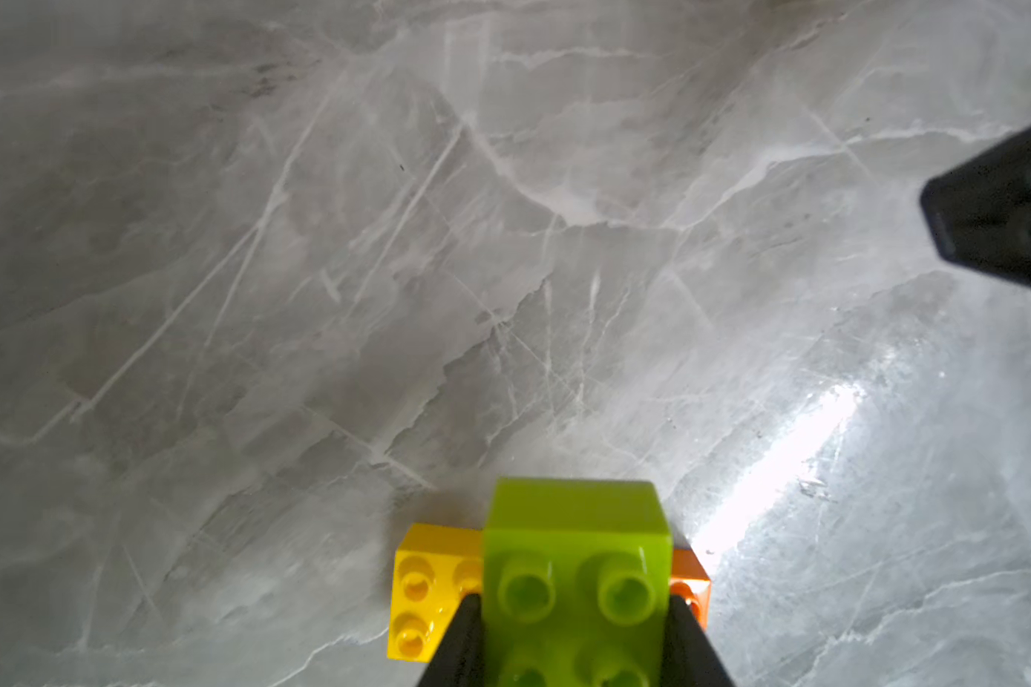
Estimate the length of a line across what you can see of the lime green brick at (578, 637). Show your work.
Real size: about 2.9 cm
Opposite edges: (486, 636), (662, 638)
Size in the image = sqrt((662 - 486)^2 + (638 - 636)^2) = 176 px
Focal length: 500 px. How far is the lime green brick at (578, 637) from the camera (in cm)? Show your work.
Depth = focal length * real size / size in the image = 500 * 2.9 / 176 = 8.2 cm
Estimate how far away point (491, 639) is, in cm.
8.4
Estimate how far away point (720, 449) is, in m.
0.17
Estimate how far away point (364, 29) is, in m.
0.16
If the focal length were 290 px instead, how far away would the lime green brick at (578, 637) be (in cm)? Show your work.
Depth = focal length * real size / size in the image = 290 * 2.9 / 176 = 4.8 cm
